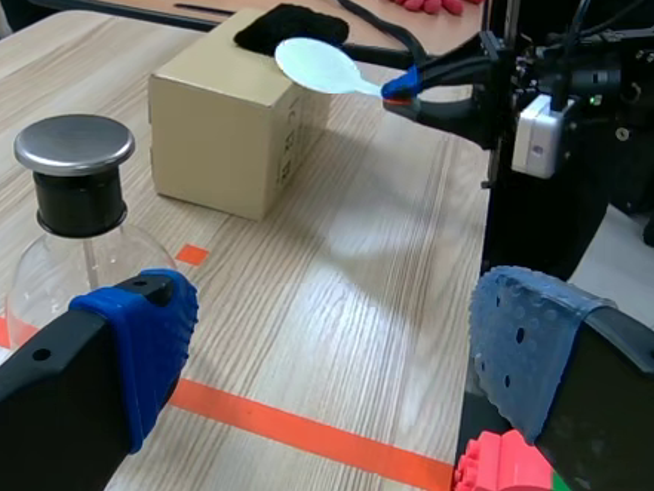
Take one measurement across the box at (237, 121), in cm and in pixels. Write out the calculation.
Real span ≈ 14.0 cm
Endpoints: (156, 186), (290, 80)
Span in the image = √((290 − 156)² + (186 − 80)²) = 171 px
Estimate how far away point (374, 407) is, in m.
0.343
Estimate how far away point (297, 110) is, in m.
0.468
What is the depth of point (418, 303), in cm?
41.3
